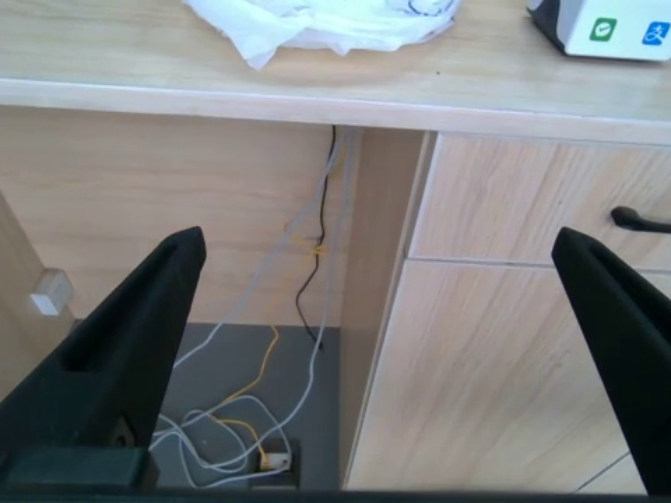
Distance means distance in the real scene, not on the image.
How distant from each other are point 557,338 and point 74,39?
0.55 m

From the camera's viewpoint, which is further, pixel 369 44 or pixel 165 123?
pixel 165 123

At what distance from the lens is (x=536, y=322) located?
49.6 centimetres

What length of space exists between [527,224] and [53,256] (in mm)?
1091

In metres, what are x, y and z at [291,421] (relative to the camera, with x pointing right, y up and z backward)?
(-0.109, -0.413, -1.103)

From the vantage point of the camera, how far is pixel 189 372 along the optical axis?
3.813 feet

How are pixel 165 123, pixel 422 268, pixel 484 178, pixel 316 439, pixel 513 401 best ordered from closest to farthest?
pixel 484 178 < pixel 422 268 < pixel 513 401 < pixel 165 123 < pixel 316 439

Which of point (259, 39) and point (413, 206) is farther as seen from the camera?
point (413, 206)

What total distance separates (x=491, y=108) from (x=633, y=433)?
269 mm

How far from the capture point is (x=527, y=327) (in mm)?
504

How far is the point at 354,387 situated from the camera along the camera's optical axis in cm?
76.0

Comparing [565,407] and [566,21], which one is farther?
[565,407]

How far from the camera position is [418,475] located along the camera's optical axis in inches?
31.75

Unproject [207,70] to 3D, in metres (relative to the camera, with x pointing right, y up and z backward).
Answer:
(-0.093, 0.130, -0.335)

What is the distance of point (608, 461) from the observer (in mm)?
778

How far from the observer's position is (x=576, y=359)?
55.0 centimetres

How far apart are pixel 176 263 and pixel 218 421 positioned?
1088mm

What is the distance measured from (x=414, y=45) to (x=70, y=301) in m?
1.16

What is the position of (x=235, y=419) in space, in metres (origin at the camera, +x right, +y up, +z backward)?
(-0.242, -0.406, -1.096)

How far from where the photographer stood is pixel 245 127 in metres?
0.84

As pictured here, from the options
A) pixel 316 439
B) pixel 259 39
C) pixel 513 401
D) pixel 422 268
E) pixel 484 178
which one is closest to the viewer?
pixel 259 39

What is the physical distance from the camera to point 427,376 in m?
0.57

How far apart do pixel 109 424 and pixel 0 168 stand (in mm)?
1063
